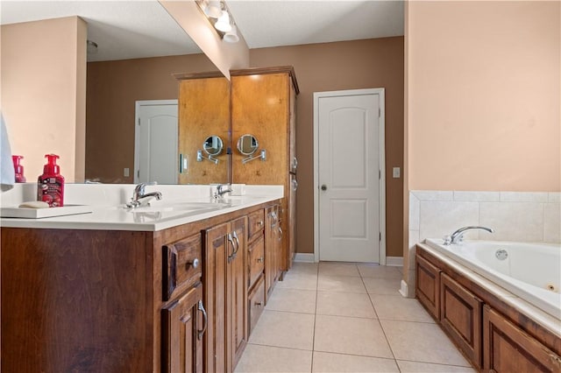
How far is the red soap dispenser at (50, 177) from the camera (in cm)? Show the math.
Opposite edges: (51, 153), (51, 207)
Actual size ≈ 17.2 cm
Size in pixels = 207 − 153 = 54 px
Focal length ≈ 270 px
Depth = focal length × actual size ÷ size in pixels = 270 × 17.2 ÷ 54 = 86.0 cm
